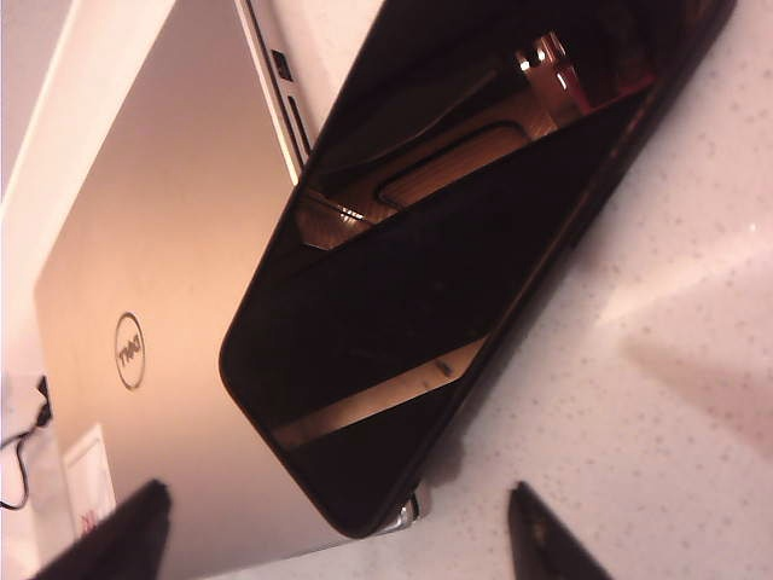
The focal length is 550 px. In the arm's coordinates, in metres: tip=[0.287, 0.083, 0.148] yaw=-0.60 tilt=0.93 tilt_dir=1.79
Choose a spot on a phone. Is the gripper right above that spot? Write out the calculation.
Phone: at (459, 242)
Spot straight below the gripper: (542, 440)
Gap right in the picture ≈ -0.010 m
Gap up in the picture ≈ 0.050 m
Picture right, in the arm's axes = (cos(yaw), sin(yaw)) = (cos(-0.60), sin(-0.60)) = (0.825, -0.565)
Picture up, in the arm's axes = (-sin(yaw), cos(yaw)) = (0.565, 0.825)
Move = gap right * picture right + gap up * picture up = -0.010 * (0.825, -0.565) + 0.050 * (0.565, 0.825) = (0.020, 0.047) m
Target = tip + move = (0.287, 0.083) + (0.020, 0.047) = (0.307, 0.130) m
Length of the move = sqrt(0.020^2 + 0.047^2) = 0.051 m
Lined up (within 0.02 m)? 0.051 >= 0.02, so no
